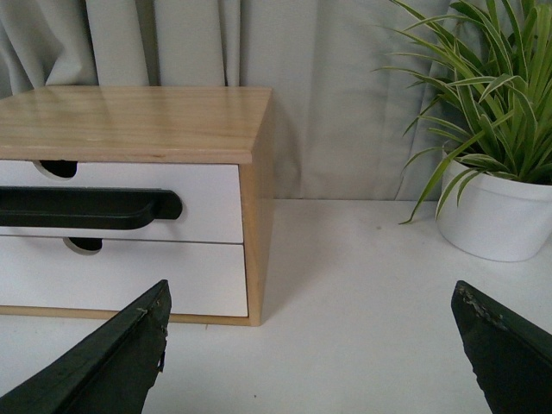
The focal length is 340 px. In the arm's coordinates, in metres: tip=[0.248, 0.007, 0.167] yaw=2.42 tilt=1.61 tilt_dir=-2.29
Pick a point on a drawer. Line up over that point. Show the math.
Drawer: at (208, 194)
Spot straight below the gripper: below the image
Offset right in the image ~ -0.069 m
Offset up in the image ~ 0.189 m
Image right, in the arm's axes = (cos(yaw), sin(yaw)) = (cos(2.42), sin(2.42)) = (-0.751, 0.661)
Image up, in the arm's axes = (-sin(yaw), cos(yaw)) = (-0.661, -0.751)
Move = offset right * image right + offset up * image up = -0.069 * (-0.751, 0.661) + 0.189 * (-0.661, -0.751) = (-0.073, -0.188) m
New position = tip + move = (0.248, 0.007) + (-0.073, -0.188) = (0.175, -0.181) m
Length of the move = sqrt((-0.073)**2 + (-0.188)**2) = 0.202 m
Lined up to begin with (within 0.02 m)? 0.202 >= 0.02, so no
